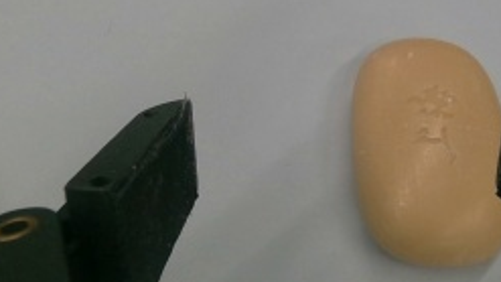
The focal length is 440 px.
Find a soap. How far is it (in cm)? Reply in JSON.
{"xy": [431, 147], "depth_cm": 15.4}
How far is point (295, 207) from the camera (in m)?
0.170
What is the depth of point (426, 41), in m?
0.185
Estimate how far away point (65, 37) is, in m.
0.215
